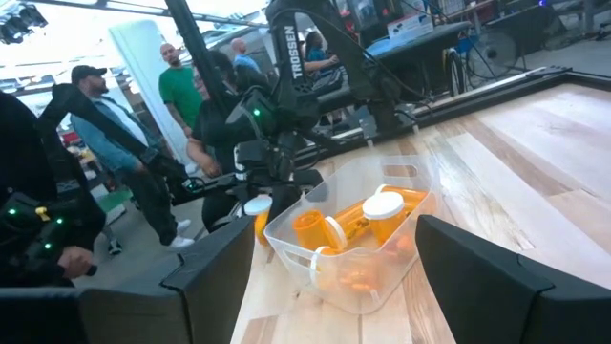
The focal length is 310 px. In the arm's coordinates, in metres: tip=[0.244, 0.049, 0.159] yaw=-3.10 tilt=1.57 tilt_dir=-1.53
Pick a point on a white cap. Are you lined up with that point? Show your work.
White cap: at (383, 205)
Where the gripper would land if lowered vertically: below the picture
Error right in the picture ~ 0.038 m
Error up in the picture ~ 0.225 m
Picture right, in the arm's axes = (cos(yaw), sin(yaw)) = (cos(-3.10), sin(-3.10)) = (-0.999, -0.042)
Picture up, in the arm's axes = (-sin(yaw), cos(yaw)) = (0.042, -0.999)
Move = error right * picture right + error up * picture up = 0.038 * (-0.999, -0.042) + 0.225 * (0.042, -0.999) = (-0.029, -0.226) m
Goal = tip + move = (0.244, 0.049) + (-0.029, -0.226) = (0.215, -0.177) m
Length of the move = sqrt((-0.029)**2 + (-0.226)**2) = 0.228 m
Lined up (within 0.02 m)? 0.228 >= 0.02, so no
